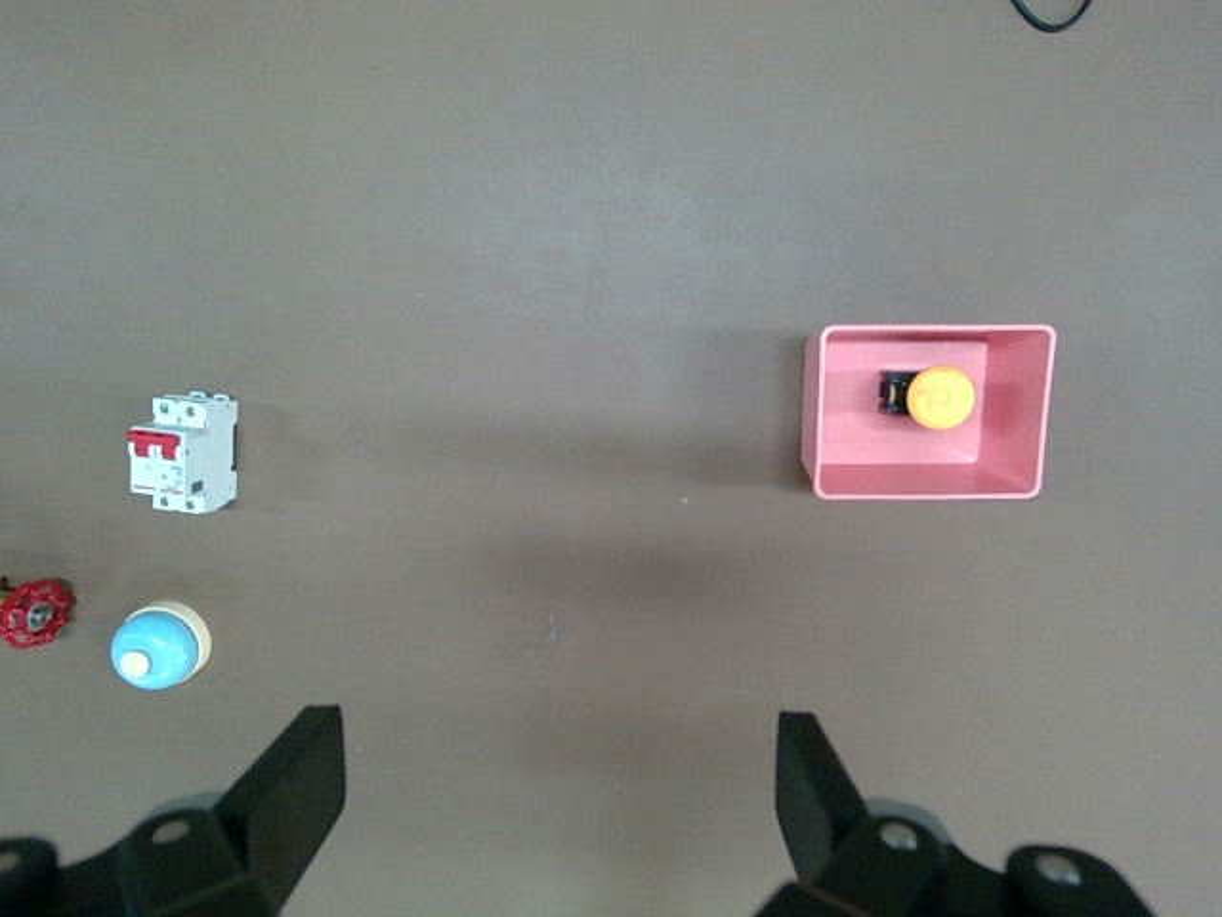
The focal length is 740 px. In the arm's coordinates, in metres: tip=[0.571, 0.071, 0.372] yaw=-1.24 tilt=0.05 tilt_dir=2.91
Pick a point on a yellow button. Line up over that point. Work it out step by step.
Yellow button: pixel (940, 392)
Where the gripper would land: (608, 463)
Error right in the image ≈ 0.203 m
Error up in the image ≈ 0.054 m
Image right, in the arm's axes = (cos(yaw), sin(yaw)) = (cos(-1.24), sin(-1.24)) = (0.325, -0.946)
Image up, in the arm's axes = (-sin(yaw), cos(yaw)) = (0.946, 0.325)
Move = error right · image right + error up · image up = 0.203 · (0.325, -0.946) + 0.054 · (0.946, 0.325) = (0.117, -0.174) m
Target = tip + move = (0.571, 0.071) + (0.117, -0.174) = (0.688, -0.103) m
Distance to move = √(0.117² + (-0.174)²) = 0.210 m
Lined up to begin with (within 0.02 m)? 0.210 ≥ 0.02, so no
